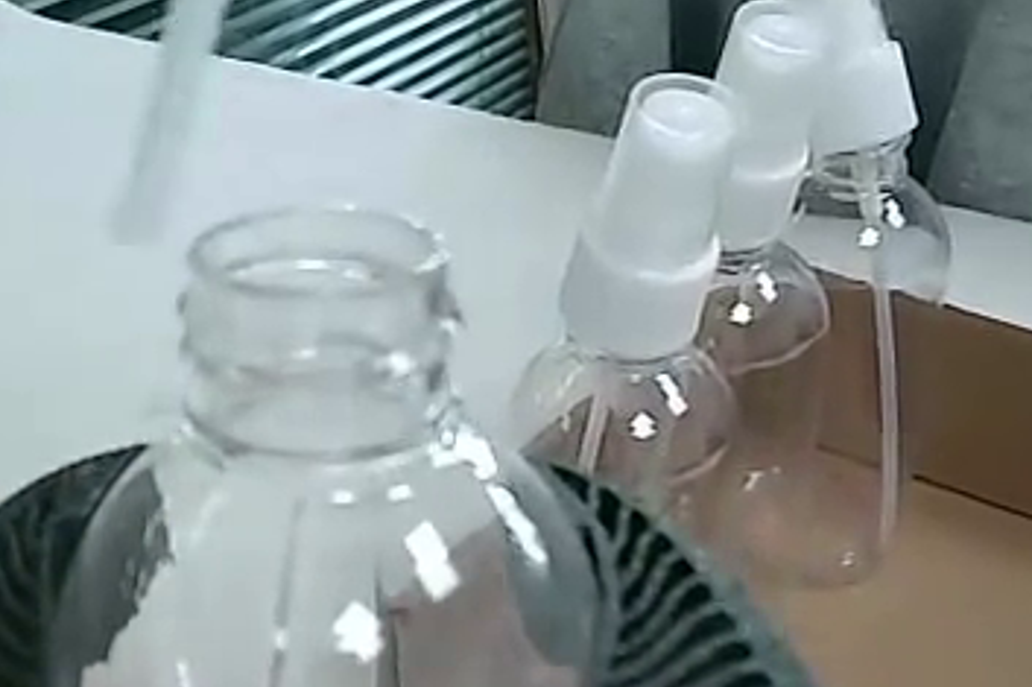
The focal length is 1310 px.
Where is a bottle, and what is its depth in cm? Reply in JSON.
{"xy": [325, 627], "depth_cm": 9.9}
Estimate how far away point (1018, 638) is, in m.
0.279
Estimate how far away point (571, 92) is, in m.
0.520
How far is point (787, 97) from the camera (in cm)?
20.9
